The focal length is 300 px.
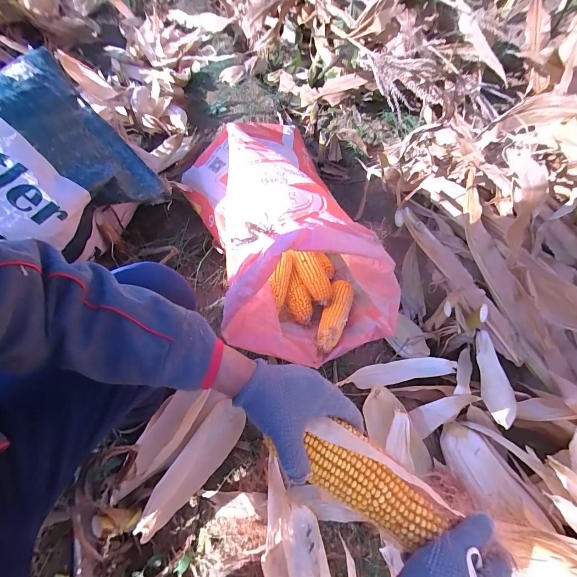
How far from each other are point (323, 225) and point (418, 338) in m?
0.349

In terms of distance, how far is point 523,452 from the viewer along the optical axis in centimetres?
51.0

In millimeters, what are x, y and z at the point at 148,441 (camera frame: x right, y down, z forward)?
(-275, 301, 590)

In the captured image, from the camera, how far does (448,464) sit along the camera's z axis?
1.738 feet

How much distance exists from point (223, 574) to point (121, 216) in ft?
2.759

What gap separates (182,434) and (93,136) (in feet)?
2.397

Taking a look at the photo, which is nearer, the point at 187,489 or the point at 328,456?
the point at 328,456

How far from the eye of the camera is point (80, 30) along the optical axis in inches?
78.28

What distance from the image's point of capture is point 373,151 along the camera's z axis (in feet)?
3.498

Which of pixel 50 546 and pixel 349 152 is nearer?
pixel 50 546

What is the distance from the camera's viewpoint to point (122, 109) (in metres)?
1.267

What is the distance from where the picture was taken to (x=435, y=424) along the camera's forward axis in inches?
23.03

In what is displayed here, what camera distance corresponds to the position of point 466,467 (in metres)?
0.515

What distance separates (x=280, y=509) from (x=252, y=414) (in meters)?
0.355

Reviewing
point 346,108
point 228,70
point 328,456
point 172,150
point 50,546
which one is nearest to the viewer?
point 328,456

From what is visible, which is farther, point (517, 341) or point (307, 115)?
point (307, 115)

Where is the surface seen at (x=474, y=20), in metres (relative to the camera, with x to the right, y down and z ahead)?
(0.564, -0.813, 0.911)

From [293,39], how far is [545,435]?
2057 mm

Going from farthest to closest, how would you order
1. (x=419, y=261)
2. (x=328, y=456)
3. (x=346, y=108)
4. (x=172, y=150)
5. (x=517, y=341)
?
(x=346, y=108)
(x=172, y=150)
(x=419, y=261)
(x=517, y=341)
(x=328, y=456)

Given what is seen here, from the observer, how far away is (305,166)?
0.918m

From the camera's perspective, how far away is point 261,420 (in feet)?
0.934

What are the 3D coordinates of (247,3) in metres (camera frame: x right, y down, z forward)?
(-0.269, -1.867, 1.970)

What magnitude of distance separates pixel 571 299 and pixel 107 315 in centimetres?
67.7
